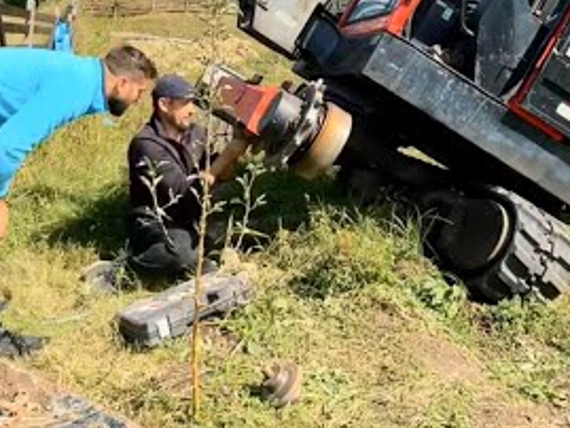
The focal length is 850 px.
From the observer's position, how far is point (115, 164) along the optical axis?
7.32 metres

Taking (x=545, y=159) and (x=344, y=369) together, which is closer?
(x=344, y=369)

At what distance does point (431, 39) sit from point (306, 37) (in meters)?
0.94

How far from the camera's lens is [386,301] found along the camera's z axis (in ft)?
14.7

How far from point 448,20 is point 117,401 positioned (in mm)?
3860

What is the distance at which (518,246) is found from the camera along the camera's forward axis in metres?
4.68

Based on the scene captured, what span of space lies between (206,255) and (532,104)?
2.07 metres

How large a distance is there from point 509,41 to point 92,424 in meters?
3.09

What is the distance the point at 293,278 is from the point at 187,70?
6.92 meters

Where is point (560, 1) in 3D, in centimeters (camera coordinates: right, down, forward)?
(174, -134, 526)

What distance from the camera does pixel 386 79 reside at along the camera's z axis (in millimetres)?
4594

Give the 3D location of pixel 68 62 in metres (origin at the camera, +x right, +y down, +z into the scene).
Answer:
(-1.00, -0.70, 3.84)

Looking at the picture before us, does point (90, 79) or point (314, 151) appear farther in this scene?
point (314, 151)

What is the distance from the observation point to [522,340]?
179 inches

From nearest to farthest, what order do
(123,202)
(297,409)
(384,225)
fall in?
(297,409), (384,225), (123,202)

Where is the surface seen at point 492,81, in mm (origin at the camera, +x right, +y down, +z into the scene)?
(1173, -749, 4768)

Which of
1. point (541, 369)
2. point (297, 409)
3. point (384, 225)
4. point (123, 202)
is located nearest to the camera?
point (297, 409)

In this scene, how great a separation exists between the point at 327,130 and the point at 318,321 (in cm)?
106

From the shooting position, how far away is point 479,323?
474cm

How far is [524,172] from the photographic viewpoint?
4747mm

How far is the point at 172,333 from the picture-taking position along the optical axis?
160 inches

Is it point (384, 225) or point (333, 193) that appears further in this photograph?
point (333, 193)

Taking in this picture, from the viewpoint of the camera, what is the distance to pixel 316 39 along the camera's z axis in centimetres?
595
